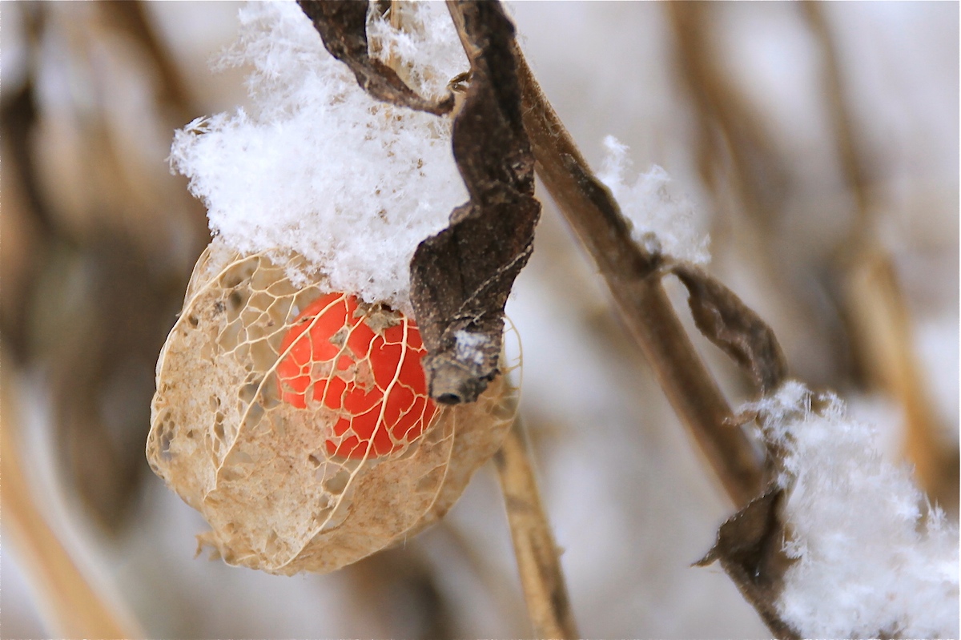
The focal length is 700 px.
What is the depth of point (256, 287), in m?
0.064
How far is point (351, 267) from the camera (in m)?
0.060
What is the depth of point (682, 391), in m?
0.075
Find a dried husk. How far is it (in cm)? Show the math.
Position in the image: (283, 439)
Endpoints: (164, 347), (421, 529)
Size in pixels = sqrt((421 - 164)^2 + (529 - 347)^2) = 315 px
True size: about 2.9 cm
Distance = focal length * true size / size in pixels = 700 * 2.9 / 315 = 6.4 cm
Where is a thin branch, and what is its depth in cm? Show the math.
Position in the image: (638, 295)
Endpoints: (515, 49), (749, 499)
Size in pixels = sqrt((749 - 515)^2 + (499 - 49)^2) = 507 px
True size: about 5.0 cm
Distance = focal length * true size / size in pixels = 700 * 5.0 / 507 = 6.9 cm
